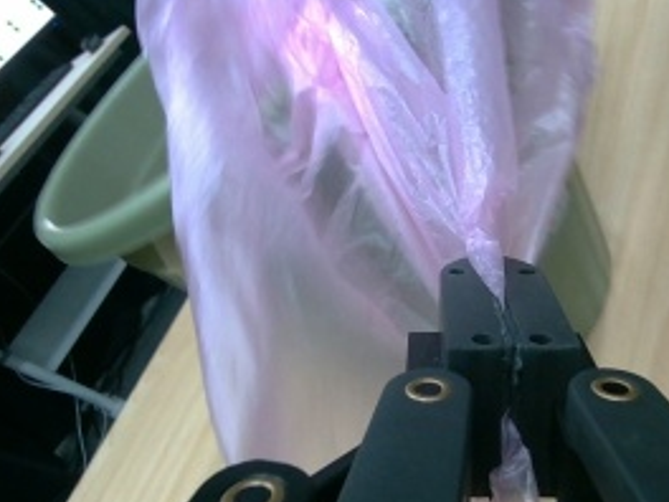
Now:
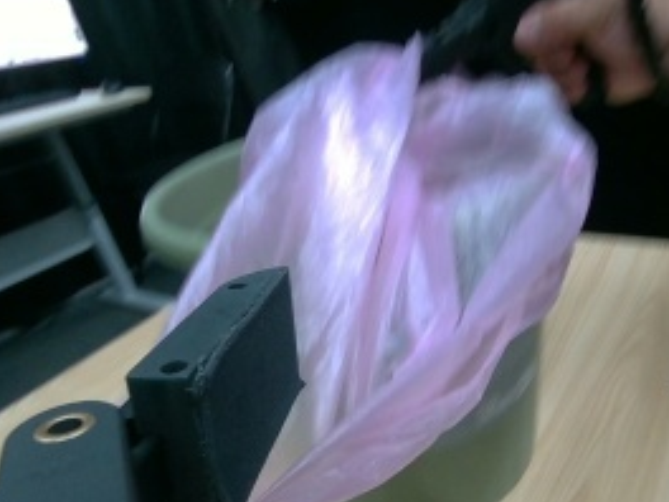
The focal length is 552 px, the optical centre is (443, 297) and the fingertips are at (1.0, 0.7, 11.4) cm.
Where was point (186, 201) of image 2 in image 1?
[93, 174]
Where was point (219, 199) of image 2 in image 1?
[146, 132]
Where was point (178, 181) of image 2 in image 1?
[70, 156]
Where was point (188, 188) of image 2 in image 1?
[89, 154]
